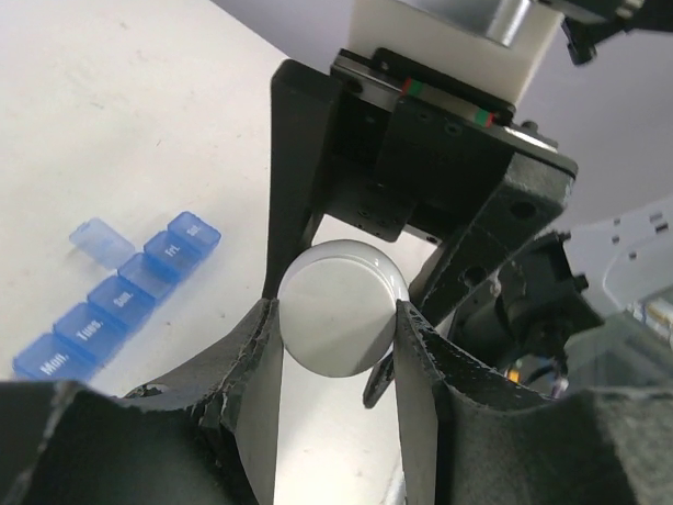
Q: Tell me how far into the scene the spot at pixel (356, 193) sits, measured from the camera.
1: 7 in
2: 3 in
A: 1
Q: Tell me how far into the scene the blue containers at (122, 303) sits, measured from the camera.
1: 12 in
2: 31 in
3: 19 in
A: 1
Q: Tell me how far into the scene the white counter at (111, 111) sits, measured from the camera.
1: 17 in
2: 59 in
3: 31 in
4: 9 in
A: 1
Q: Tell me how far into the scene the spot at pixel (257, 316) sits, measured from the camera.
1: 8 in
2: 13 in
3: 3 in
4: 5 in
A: 4
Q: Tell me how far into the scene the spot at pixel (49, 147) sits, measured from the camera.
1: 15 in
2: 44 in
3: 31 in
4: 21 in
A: 1
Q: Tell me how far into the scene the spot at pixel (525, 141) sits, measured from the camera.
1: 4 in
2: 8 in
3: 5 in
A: 3
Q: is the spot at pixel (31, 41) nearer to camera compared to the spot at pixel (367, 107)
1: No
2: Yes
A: 1
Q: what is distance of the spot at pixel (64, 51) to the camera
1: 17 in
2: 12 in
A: 1
